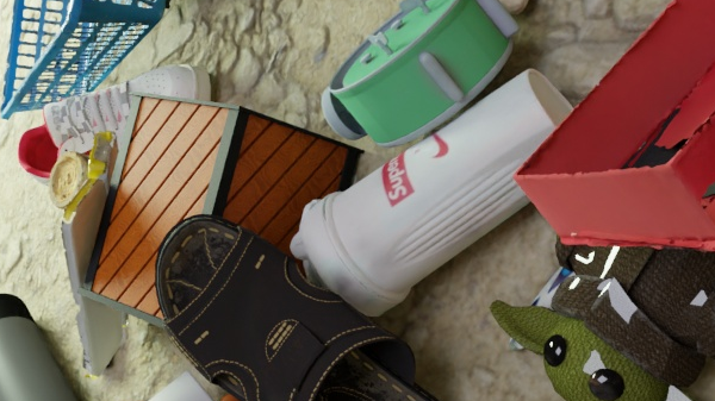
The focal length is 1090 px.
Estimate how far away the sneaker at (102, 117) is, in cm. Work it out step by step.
Edge pixels: (17, 157), (202, 67)
Real size across the line of sight ≈ 20.2 cm
Size in pixels = √((202 − 17)² + (157 − 67)²) = 206 px
Depth = focal length × real size ÷ size in pixels = 1090 × 20.2 ÷ 206 = 106.9 cm
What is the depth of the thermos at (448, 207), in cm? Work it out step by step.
Edge pixels: (313, 281), (571, 104)
Real size across the line of sight ≈ 22.0 cm
Size in pixels = √((571 − 313)² + (281 − 104)²) = 313 px
Depth = focal length × real size ÷ size in pixels = 1090 × 22.0 ÷ 313 = 76.6 cm
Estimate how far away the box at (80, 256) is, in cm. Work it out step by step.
Edge pixels: (86, 154), (99, 376)
Real size across the line of sight ≈ 19.7 cm
Size in pixels = √((99 − 86)² + (376 − 154)²) = 222 px
Depth = focal length × real size ÷ size in pixels = 1090 × 19.7 ÷ 222 = 96.7 cm
